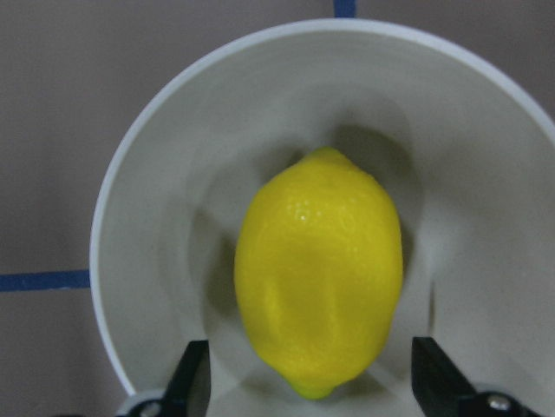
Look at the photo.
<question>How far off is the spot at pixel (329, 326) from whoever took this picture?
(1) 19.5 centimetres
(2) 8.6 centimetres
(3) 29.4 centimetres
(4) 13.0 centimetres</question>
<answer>(4)</answer>
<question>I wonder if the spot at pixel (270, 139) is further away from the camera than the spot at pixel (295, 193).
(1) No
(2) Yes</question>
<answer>(2)</answer>
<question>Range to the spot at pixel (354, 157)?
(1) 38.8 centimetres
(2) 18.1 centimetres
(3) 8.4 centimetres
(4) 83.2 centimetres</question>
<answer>(2)</answer>
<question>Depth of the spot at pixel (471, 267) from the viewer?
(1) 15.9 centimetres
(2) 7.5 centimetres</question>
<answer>(1)</answer>
